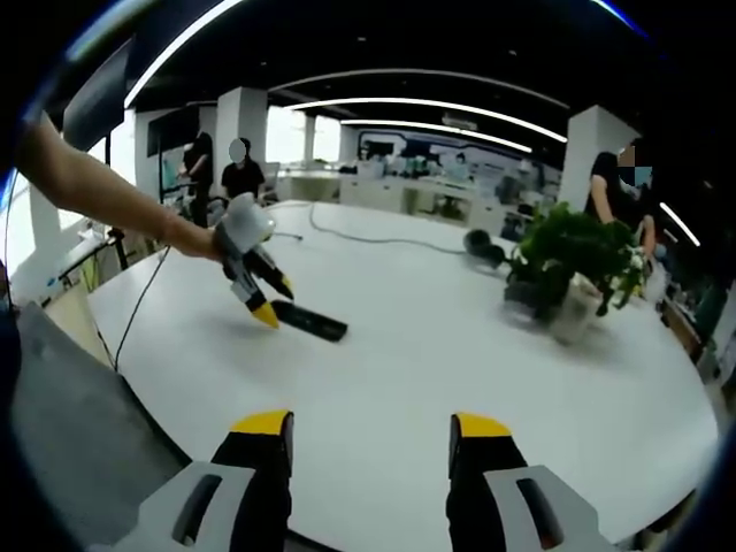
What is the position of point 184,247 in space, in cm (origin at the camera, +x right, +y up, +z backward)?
(-26.9, 7.2, -27.5)

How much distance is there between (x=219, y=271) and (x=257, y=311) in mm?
287

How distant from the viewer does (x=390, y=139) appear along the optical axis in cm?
505.4

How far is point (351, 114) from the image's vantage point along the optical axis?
15.766 ft

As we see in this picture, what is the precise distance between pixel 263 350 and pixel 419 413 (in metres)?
0.234

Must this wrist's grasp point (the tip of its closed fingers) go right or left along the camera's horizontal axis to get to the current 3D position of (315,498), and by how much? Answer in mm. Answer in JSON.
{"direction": "left", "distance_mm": 62}

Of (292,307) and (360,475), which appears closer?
(360,475)

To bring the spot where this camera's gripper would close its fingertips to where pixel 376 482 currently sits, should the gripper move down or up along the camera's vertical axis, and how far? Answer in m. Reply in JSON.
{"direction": "down", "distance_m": 0.129}

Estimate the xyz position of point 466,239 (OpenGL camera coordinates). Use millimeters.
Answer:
(306, 180, -708)

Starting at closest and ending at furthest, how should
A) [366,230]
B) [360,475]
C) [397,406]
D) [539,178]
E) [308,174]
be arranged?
[360,475] < [397,406] < [366,230] < [308,174] < [539,178]

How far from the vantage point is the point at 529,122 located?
2997mm

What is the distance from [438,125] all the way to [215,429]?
250.16 inches

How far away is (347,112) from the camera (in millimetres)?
4713

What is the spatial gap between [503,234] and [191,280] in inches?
112.90

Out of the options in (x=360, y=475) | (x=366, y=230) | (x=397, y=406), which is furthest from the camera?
(x=366, y=230)

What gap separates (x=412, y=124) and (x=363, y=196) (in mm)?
3756

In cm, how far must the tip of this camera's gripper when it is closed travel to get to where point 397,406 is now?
16.7

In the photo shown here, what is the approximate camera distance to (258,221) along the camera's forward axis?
29.3 cm

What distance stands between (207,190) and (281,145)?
3245mm

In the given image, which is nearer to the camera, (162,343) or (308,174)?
(162,343)

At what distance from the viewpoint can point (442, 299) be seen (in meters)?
0.492

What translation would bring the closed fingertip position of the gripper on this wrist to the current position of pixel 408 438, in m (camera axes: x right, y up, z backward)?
(0.033, -0.103, -0.108)

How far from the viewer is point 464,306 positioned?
0.477 m

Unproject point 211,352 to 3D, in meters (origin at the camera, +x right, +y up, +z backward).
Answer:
(-0.242, -0.085, -0.309)

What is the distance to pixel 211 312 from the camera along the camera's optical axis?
0.388 metres

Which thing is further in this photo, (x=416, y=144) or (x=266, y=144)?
(x=416, y=144)

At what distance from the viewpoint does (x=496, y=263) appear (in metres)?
0.621
